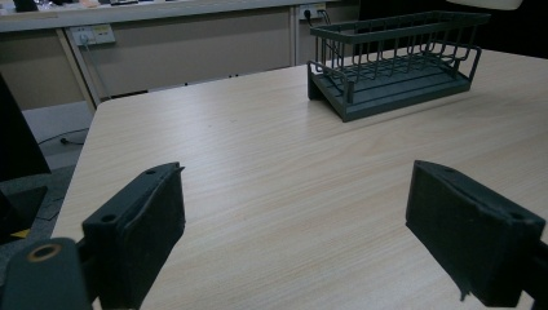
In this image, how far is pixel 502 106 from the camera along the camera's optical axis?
1.263ft

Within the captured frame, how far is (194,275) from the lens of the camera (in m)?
0.183

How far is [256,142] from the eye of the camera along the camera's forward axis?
33.2 centimetres

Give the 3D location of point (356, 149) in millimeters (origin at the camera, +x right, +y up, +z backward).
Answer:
(90, 7, -308)

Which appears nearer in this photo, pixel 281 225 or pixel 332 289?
pixel 332 289

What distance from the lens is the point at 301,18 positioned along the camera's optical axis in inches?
68.55

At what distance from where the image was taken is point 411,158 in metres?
0.286

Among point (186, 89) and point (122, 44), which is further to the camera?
point (122, 44)

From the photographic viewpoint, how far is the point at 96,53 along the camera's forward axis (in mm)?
1444

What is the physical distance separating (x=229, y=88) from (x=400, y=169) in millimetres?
339

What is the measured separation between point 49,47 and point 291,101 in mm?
1515

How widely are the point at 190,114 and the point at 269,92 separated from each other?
0.140 m

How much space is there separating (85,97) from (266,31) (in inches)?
43.06

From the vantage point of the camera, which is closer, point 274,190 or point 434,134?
point 274,190

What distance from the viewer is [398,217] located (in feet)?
0.715

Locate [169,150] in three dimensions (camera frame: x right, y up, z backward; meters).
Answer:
(-0.121, 0.006, -0.327)

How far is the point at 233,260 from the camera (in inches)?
7.56

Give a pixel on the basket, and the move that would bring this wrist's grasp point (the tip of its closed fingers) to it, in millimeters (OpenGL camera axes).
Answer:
(394, 61), offset (167, 145, -296)
